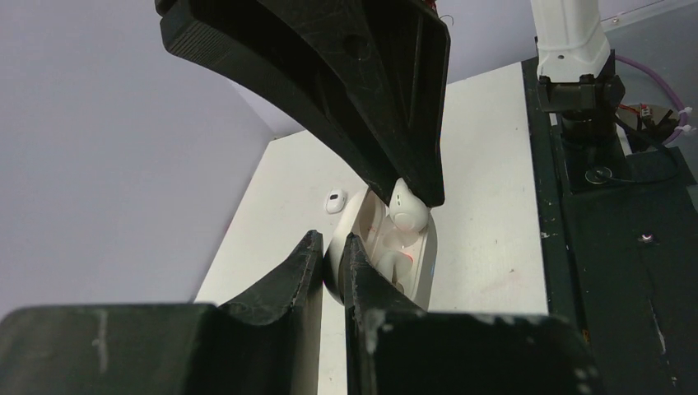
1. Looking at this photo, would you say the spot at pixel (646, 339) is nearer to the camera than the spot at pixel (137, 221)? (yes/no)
Yes.
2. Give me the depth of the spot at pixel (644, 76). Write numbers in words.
Fifty-five centimetres.
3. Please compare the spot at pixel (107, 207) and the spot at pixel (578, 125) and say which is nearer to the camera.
The spot at pixel (578, 125).
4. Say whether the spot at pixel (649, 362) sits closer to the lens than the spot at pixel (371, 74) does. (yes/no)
No.
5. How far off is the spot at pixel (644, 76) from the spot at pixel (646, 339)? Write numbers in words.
Forty-two centimetres.
